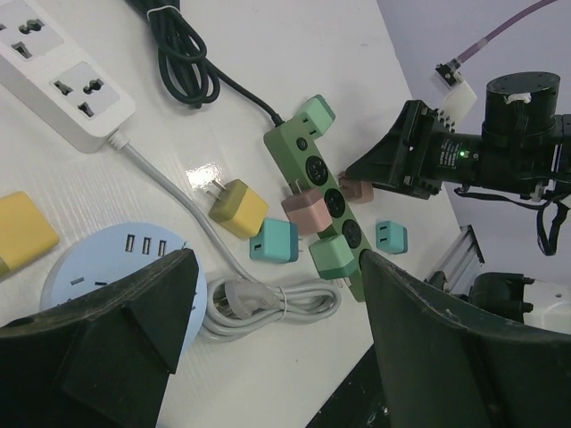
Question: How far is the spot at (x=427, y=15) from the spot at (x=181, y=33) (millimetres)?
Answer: 564

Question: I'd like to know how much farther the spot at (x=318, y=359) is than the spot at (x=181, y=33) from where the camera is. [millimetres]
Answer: 69

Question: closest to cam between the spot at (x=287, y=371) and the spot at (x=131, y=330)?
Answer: spot at (x=131, y=330)

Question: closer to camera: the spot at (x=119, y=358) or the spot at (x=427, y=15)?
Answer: spot at (x=119, y=358)

